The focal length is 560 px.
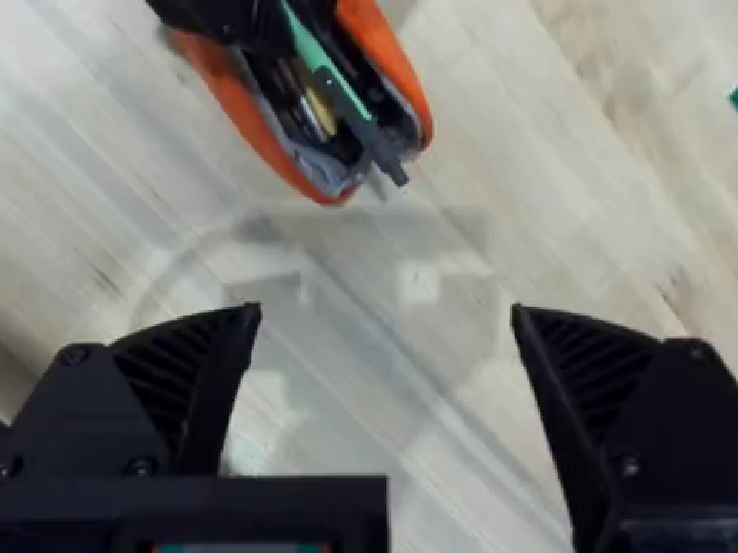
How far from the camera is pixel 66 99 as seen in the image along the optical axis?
0.35 meters

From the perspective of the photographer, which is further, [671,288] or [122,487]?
[671,288]

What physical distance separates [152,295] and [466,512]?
286 millimetres

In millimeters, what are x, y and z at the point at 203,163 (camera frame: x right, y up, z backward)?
(-107, 74, -367)

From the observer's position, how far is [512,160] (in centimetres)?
39.7

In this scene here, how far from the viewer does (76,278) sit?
1.204 feet

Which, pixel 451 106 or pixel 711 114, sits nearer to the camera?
pixel 451 106

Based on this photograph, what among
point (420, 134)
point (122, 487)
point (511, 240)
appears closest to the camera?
point (122, 487)

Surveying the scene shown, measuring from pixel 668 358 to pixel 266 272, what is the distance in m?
0.29

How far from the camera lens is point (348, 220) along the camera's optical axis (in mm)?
387

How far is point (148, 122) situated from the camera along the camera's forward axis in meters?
0.36

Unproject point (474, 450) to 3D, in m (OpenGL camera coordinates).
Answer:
(0.081, -0.134, -0.432)

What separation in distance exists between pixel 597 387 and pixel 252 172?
287 mm

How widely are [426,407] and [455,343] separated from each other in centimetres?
5.3

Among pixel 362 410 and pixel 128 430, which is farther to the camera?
pixel 362 410

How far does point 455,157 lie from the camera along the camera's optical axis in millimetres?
391

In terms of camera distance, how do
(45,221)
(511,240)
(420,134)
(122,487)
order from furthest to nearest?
(511,240) > (45,221) > (420,134) > (122,487)

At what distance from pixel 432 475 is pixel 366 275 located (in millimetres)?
164

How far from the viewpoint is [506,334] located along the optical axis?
0.42m

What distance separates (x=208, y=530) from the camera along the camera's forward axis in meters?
0.09

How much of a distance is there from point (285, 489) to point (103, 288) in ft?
1.03

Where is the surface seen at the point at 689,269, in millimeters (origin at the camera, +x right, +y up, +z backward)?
(250, 5, -433)

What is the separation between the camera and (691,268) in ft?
1.42
